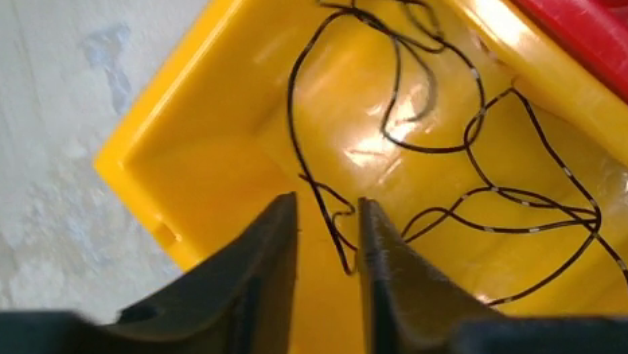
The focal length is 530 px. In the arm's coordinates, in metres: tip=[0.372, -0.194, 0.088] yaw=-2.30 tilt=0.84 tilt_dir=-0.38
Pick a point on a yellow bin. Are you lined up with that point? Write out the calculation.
Yellow bin: pixel (199, 155)
Spot straight below the gripper: (393, 170)
Error right in the image ≈ -0.058 m
Error up in the image ≈ 0.009 m
Image right, in the arm's axes = (cos(yaw), sin(yaw)) = (cos(-2.30), sin(-2.30)) = (-0.666, -0.746)
Image up, in the arm's axes = (-sin(yaw), cos(yaw)) = (0.746, -0.666)
Move = error right · image right + error up · image up = -0.058 · (-0.666, -0.746) + 0.009 · (0.746, -0.666) = (0.045, 0.037) m
New position = tip + move = (0.372, -0.194) + (0.045, 0.037) = (0.417, -0.157) m
Distance to move = √(0.045² + 0.037²) = 0.058 m
Lined up (within 0.02 m)? 0.058 ≥ 0.02, so no
